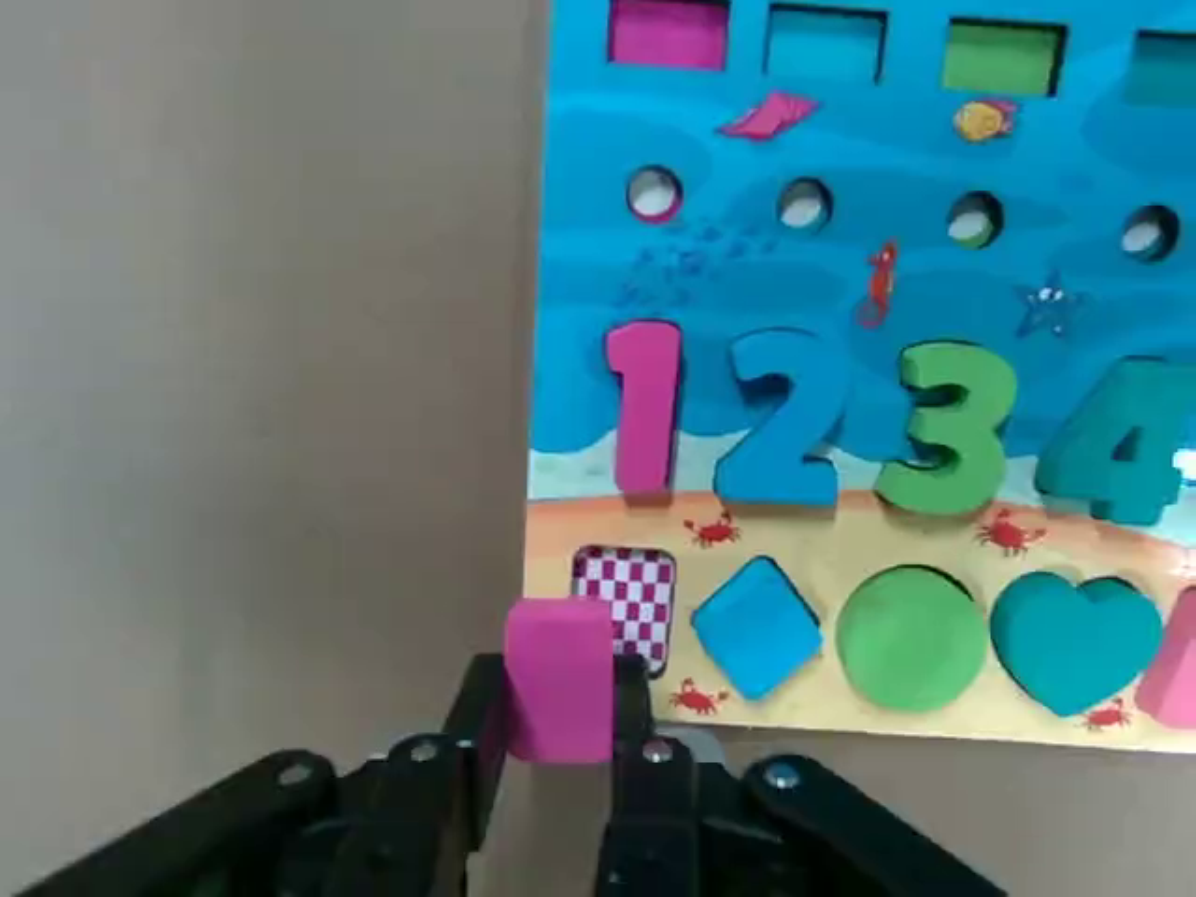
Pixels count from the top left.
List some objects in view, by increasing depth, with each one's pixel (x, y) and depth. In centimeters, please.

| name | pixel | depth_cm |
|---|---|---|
| pink number one | [645, 354] | 15.3 |
| green number three | [965, 428] | 15.5 |
| blue number two | [774, 462] | 15.8 |
| teal number four | [1116, 453] | 16.0 |
| teal heart block | [1071, 647] | 16.6 |
| green circle block | [909, 638] | 16.6 |
| blue diamond block | [757, 626] | 16.7 |

